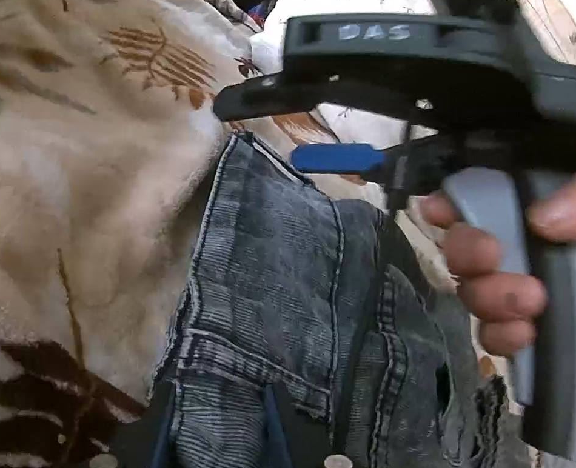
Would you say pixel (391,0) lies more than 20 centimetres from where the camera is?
Yes.
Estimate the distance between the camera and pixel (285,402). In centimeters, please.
10.0
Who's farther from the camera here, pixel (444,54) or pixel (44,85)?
pixel (44,85)
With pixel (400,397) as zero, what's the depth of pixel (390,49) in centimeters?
-3.9
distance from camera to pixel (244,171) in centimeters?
18.2
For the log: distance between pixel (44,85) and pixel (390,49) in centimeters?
15.8
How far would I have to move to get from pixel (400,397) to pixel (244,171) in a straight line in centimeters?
12.6
